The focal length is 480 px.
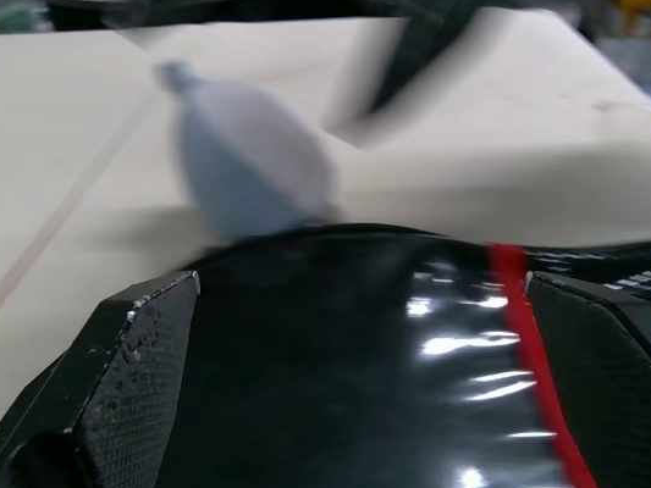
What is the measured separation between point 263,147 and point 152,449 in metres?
0.15

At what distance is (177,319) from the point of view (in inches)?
3.46

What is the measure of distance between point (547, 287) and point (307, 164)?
145 millimetres

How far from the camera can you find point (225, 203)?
212 millimetres

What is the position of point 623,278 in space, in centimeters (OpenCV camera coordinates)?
(11.7, 1.4, 19.1)

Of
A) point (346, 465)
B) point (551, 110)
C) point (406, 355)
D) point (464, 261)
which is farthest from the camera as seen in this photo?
point (551, 110)

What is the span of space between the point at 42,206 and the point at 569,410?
294 millimetres

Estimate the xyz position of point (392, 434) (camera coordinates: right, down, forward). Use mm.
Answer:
(21, 60, 150)

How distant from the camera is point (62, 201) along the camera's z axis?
285mm

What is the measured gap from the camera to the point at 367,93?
0.11 metres

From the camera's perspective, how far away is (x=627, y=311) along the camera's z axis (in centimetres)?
7.3

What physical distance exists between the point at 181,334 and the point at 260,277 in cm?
12.0

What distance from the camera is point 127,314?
0.232 feet

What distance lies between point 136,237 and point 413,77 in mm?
194

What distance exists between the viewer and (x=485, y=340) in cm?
17.8

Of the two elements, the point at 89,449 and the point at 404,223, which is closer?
the point at 89,449

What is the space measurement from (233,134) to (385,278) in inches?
3.44

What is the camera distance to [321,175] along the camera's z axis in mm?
228

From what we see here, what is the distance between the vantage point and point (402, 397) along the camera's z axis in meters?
0.16

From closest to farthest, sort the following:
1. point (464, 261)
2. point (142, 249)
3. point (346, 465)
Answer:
point (346, 465) → point (464, 261) → point (142, 249)

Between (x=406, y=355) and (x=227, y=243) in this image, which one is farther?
(x=227, y=243)

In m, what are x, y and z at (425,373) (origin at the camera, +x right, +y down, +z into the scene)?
(0.035, 0.046, 0.168)

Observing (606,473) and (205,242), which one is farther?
(205,242)
